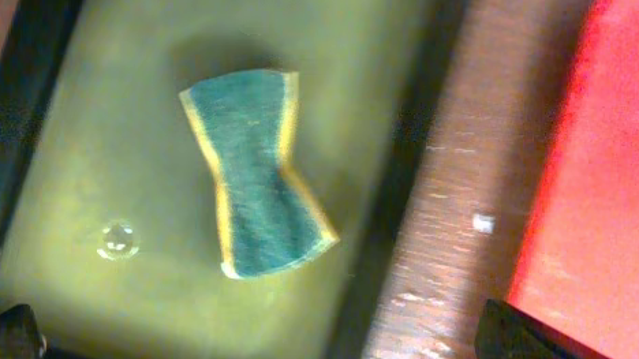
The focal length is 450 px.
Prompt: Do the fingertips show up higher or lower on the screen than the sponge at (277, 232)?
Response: lower

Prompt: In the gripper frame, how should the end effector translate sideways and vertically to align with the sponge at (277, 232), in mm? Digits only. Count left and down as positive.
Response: (-8, 39)

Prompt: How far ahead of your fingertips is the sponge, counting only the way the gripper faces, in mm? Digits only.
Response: 94

